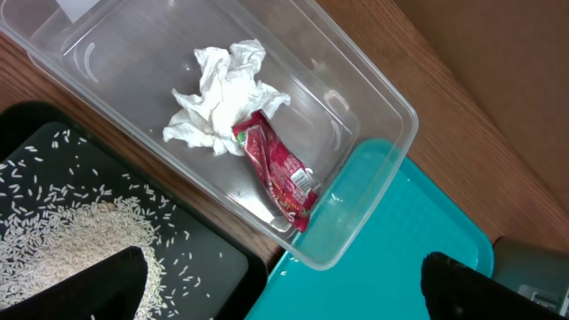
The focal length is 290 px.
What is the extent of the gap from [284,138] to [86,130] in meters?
0.203

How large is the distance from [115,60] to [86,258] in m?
0.193

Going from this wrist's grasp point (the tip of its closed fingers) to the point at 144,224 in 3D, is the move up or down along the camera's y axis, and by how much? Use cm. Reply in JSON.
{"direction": "down", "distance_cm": 3.0}

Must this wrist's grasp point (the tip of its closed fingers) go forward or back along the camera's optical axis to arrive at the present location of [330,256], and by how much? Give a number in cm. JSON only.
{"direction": "forward", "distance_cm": 15.5}

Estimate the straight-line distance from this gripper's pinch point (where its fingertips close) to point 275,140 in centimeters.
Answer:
20.4

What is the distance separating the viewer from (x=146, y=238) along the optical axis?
28.8 centimetres

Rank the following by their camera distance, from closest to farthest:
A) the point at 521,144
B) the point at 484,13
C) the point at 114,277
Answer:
the point at 114,277 → the point at 484,13 → the point at 521,144

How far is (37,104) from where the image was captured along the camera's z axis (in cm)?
26.1

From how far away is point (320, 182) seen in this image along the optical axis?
0.356 metres

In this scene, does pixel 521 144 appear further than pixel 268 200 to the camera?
Yes

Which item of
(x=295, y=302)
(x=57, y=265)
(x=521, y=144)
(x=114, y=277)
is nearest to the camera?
(x=114, y=277)

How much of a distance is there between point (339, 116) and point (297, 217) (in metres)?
0.142

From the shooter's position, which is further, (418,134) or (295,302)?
(418,134)

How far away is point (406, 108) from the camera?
286 mm

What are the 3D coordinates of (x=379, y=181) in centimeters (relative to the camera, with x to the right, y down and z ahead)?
(8.9, 2.0, 27.6)

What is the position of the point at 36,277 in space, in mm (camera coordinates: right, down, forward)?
(-222, 104, 254)

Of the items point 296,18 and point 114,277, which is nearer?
point 114,277

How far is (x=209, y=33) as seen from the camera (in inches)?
12.75

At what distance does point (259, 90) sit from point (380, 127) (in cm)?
14.5

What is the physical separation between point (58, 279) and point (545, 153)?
679 millimetres

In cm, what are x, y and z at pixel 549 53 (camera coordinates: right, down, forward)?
(32.9, -13.4, 35.6)

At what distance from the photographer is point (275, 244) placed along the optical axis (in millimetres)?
339

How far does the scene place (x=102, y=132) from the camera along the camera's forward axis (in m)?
0.282

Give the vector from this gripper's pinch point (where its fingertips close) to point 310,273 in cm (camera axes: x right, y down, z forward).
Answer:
(3.1, 10.2, 25.4)

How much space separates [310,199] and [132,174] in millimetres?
192

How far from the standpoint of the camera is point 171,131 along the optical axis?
271 millimetres

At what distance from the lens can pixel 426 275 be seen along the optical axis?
0.308ft
